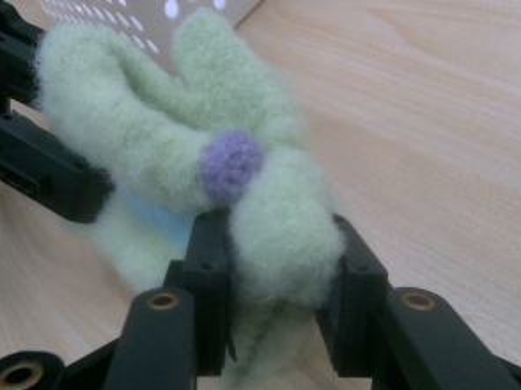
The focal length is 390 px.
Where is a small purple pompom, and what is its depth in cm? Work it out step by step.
Location: (233, 155)
Edges: (208, 194), (247, 135)
Size in pixels = √((247 − 208)² + (194 − 135)²) = 71 px
True size ≈ 1.8 cm
Depth = focal length × true size / size in pixels = 390 × 1.8 / 71 = 9.9 cm
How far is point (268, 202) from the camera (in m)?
0.09
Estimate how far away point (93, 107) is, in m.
0.10
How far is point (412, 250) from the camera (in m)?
0.13
